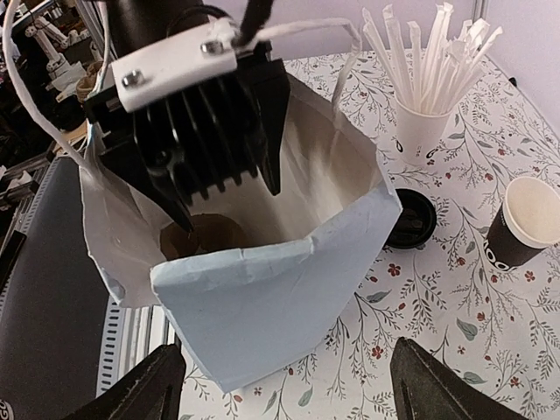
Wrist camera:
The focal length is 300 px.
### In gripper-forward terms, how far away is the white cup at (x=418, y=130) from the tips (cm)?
31.4 cm

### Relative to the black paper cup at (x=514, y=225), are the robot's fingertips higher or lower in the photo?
lower

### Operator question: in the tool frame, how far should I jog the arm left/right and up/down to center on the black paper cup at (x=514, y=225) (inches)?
right 9.3 in; down 1.2 in

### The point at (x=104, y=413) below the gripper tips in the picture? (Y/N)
Y

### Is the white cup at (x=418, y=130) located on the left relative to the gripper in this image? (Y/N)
N

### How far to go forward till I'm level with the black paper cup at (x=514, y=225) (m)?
0.147 m

